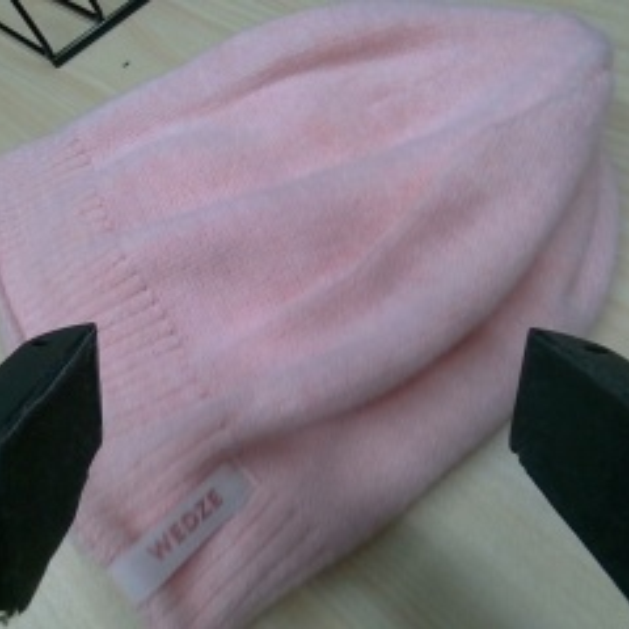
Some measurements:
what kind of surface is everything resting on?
a light wood-look surface
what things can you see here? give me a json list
["pink knit beanie", "black wire frame object", "black gripper fingers"]
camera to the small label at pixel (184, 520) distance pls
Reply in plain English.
Roughly 0.129 m from the viewpoint.
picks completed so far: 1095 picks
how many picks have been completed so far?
1095 picks have been completed so far.
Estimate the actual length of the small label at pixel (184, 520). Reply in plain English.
It comes to about 0.036 m.
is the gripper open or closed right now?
the gripper is open.
